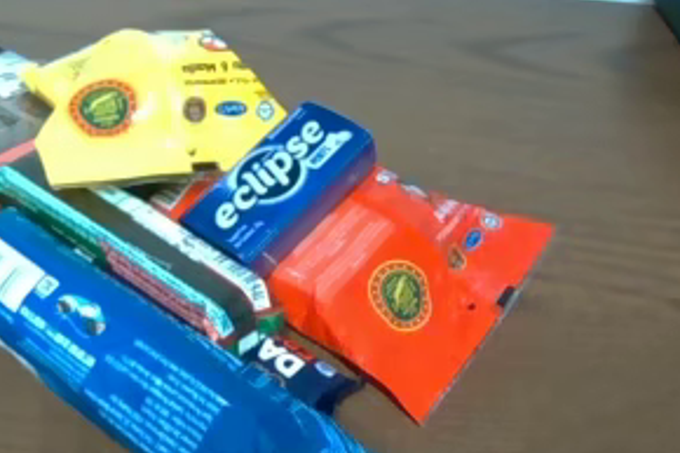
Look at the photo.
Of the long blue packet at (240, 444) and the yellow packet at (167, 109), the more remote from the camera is the yellow packet.
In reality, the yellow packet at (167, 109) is 0.090 m wide.
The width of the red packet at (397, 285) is 0.077 m.
